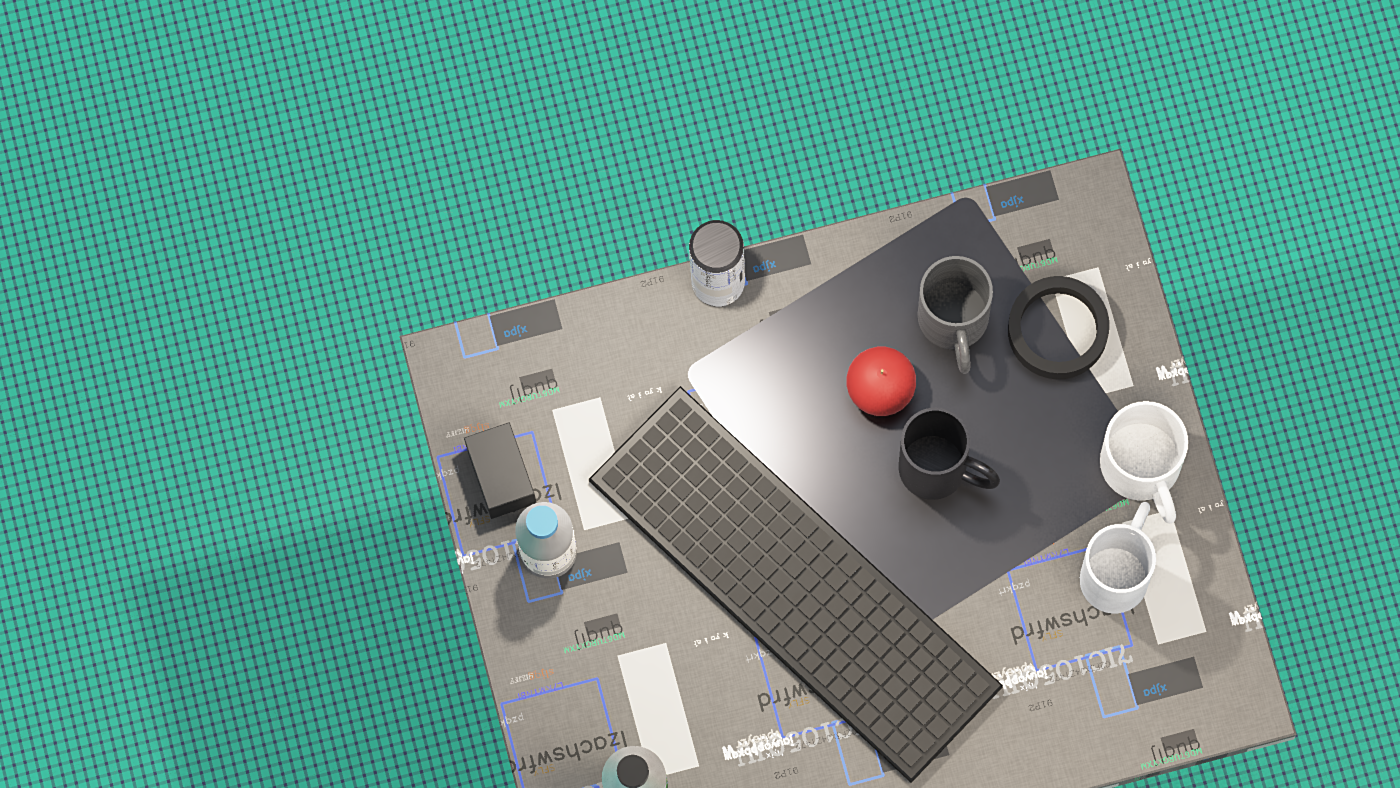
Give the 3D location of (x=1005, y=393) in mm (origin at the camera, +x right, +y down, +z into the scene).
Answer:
(301, 0, 4771)

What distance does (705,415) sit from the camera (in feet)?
15.61

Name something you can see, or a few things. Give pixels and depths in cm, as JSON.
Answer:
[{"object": "can", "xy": [717, 263], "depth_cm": 466.9}]

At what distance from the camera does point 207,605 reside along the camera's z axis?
223.45 inches

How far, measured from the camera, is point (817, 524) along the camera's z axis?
4.73m

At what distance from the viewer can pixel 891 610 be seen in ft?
15.43

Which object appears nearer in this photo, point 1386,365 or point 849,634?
point 849,634

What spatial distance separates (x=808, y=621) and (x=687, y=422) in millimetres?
231

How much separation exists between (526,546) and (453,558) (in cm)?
105.4

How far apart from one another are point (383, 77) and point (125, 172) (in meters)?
0.33

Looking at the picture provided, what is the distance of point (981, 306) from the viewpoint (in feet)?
15.71

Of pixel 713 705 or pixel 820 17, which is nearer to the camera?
pixel 713 705

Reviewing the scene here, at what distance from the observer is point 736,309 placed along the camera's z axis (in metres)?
4.80

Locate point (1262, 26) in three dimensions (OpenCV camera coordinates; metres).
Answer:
(0.676, -0.442, 5.825)

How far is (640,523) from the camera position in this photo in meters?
4.73

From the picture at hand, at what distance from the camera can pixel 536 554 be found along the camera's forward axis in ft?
15.22

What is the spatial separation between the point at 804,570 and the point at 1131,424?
35.4 cm
